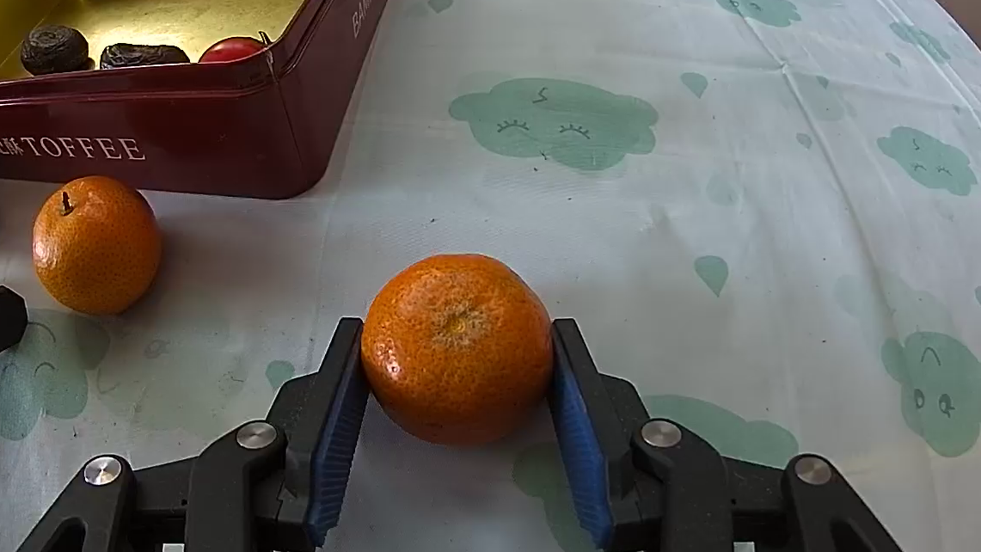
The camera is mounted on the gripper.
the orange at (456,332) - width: 3.8 centimetres
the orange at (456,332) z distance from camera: 9.9 centimetres
